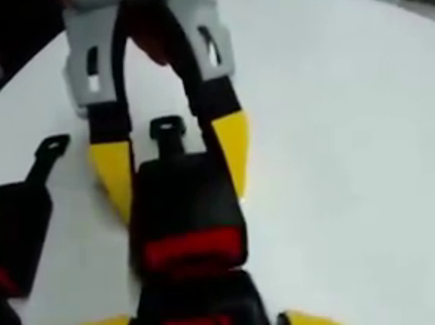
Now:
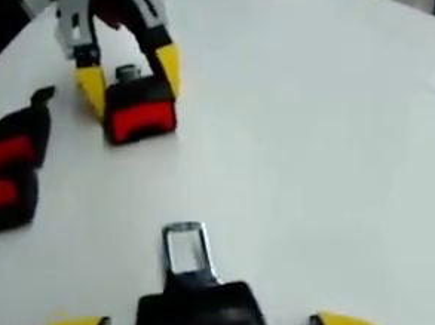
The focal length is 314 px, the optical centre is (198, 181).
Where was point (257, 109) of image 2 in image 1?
[350, 227]
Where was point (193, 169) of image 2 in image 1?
out of view
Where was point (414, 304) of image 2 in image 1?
out of view
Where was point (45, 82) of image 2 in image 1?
[61, 121]
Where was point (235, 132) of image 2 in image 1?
[318, 278]
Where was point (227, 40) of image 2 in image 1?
[302, 85]
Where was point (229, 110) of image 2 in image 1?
[311, 227]
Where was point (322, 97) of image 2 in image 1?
[431, 205]
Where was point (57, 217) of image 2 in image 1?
out of view
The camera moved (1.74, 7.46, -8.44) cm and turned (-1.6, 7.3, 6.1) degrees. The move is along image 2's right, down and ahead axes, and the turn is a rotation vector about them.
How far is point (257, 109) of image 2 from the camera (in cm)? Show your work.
Same point in image 1: (350, 227)
Lens distortion: too large to triangulate
Depth by eye ≈ 25.7 cm
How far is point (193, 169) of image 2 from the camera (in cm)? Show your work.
Same point in image 1: out of view, so can't triangulate
Depth by eye ≈ 20.5 cm
